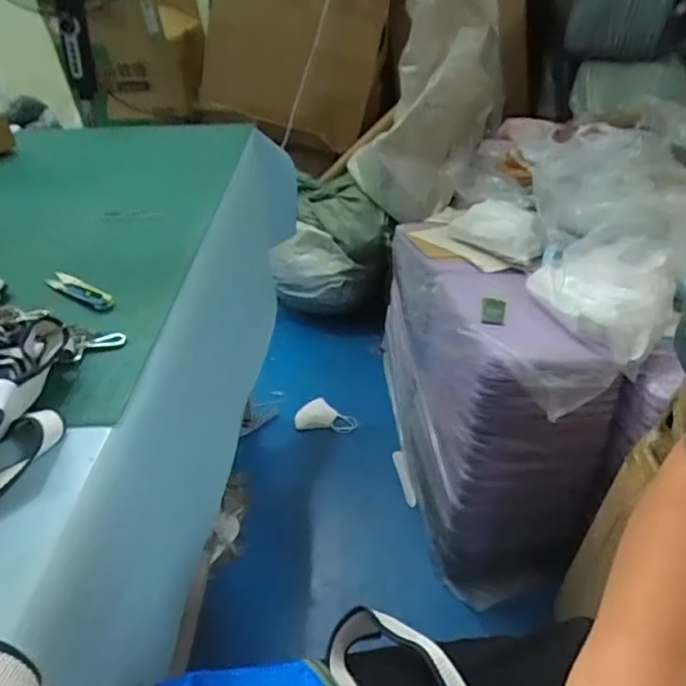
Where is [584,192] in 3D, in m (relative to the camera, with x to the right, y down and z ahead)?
(0.475, -0.295, 1.064)

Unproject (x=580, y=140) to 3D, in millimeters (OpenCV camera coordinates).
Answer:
(492, -419, 1121)

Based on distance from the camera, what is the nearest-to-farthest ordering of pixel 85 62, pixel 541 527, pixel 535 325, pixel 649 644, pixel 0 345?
pixel 649 644, pixel 0 345, pixel 535 325, pixel 541 527, pixel 85 62

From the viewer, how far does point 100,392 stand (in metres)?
0.471

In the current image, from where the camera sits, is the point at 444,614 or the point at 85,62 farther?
the point at 85,62

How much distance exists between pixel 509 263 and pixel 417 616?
0.757 m

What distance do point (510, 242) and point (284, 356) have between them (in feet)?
2.517

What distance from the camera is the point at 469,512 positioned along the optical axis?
3.346 ft

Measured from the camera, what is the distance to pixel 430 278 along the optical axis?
3.877ft

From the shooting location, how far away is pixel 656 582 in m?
0.338

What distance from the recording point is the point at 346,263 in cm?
160.3

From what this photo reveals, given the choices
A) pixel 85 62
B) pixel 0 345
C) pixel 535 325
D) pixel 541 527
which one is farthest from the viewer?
pixel 85 62

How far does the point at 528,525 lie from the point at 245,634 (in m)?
0.565

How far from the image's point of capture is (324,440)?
4.598 ft

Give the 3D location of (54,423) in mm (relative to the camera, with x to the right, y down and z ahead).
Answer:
(-228, 64, 429)

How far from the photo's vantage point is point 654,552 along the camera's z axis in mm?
354

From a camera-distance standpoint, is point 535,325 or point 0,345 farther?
point 535,325

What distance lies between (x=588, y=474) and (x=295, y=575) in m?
0.602

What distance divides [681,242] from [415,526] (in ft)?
2.517

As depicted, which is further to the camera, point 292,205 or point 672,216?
point 292,205

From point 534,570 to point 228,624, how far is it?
0.595 meters

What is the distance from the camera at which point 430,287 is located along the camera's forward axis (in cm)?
116.6

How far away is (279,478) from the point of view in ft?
4.152
